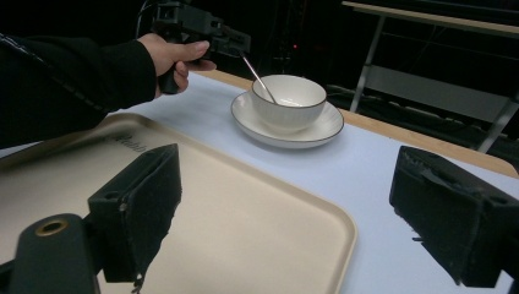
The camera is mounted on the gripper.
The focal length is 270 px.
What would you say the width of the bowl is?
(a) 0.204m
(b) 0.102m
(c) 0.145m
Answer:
(b) 0.102m
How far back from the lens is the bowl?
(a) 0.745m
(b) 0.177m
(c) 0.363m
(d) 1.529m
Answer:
(c) 0.363m
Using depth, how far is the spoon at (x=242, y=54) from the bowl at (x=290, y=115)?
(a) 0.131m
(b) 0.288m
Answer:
(a) 0.131m
